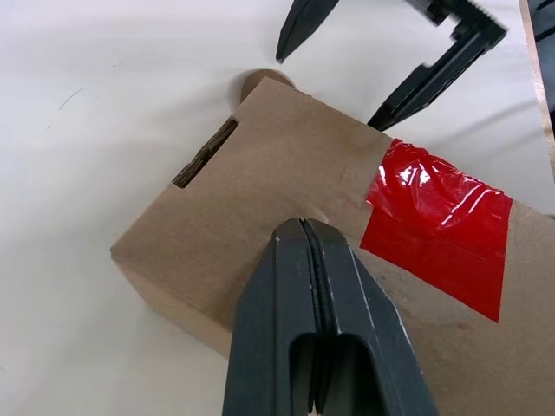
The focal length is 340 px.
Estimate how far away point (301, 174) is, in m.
0.11
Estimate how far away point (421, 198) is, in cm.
11.2
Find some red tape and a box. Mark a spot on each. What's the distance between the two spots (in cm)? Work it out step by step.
Red tape: at (438, 224), depth ≈ 10.9 cm
Box: at (290, 156), depth ≈ 11.6 cm
Gap in the image plane ≈ 5.3 cm
Depth gap = 11.6 - 10.9 = 0.7 cm
Distance = sqrt(gap in the image plane^2 + depth gap^2) = sqrt(5.3^2 + 0.7^2) = 5.3 cm
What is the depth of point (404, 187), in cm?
11.4
